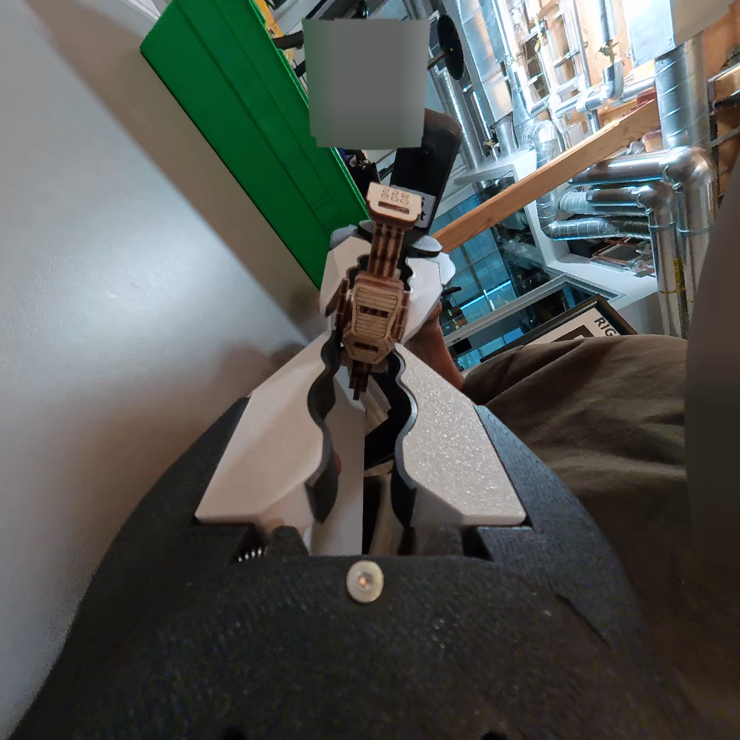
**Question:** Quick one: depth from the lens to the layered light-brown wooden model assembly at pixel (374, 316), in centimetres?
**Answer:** 11.5 centimeters

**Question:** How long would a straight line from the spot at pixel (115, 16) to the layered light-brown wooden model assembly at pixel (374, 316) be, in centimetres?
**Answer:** 37.9 centimeters

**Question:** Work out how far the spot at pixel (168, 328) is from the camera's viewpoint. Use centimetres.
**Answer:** 15.2 centimeters

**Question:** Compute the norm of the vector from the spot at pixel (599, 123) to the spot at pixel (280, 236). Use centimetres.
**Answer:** 397.5 centimeters

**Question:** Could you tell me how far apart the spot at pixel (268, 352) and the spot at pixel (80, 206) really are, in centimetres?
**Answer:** 11.9 centimeters

